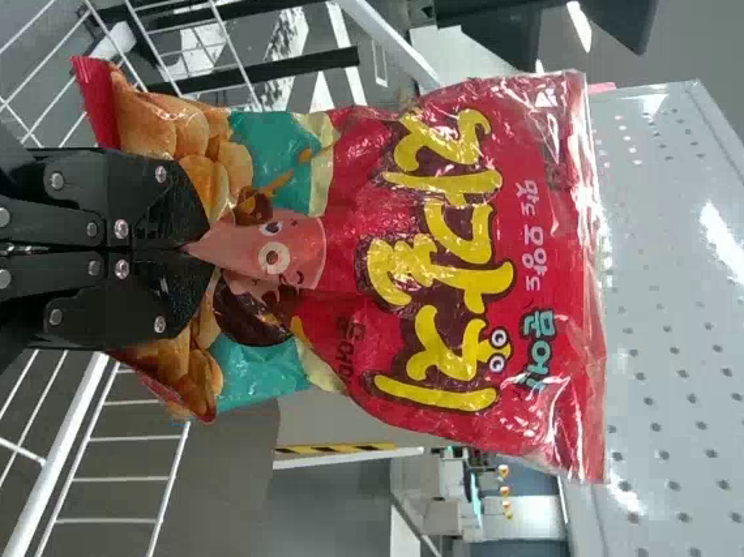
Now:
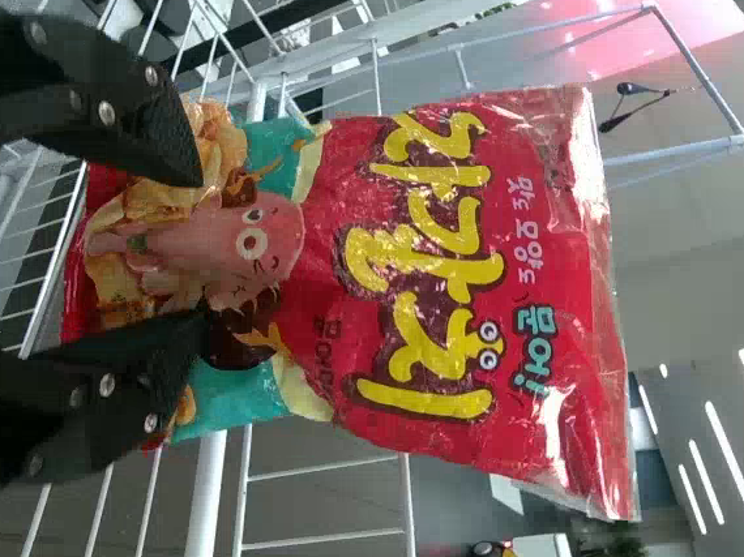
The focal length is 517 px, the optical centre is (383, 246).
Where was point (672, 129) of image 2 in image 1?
hidden
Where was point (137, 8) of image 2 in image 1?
[132, 36]
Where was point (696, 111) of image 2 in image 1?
hidden
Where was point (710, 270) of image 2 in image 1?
hidden
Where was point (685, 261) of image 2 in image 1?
hidden
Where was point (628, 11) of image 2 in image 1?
hidden
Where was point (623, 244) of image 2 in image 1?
hidden
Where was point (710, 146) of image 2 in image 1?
hidden
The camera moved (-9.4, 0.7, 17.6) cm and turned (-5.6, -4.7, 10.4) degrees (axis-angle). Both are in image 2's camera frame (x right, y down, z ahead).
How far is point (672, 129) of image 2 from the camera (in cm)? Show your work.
Match in image 1: hidden, so can't triangulate
Depth: about 140.0 cm
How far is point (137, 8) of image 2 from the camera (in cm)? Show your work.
Match in image 1: (132, 36)
Lens distortion: small
Without the rotation = (132, 36) rotated by (5.6, 4.7, -10.4) degrees = (136, 31)
Disparity in y = 31 - 8 = 23 px
Pixels from centre = 31 - 246 = -215 px
Depth = (focal length * move down - pixels from centre * move ahead) / disparity = (517 * 0.7 - (-215) * 17.6) / 23 = (361.9 - (-3784)) / 23 = 4145.9 / 23 = 180.3 cm
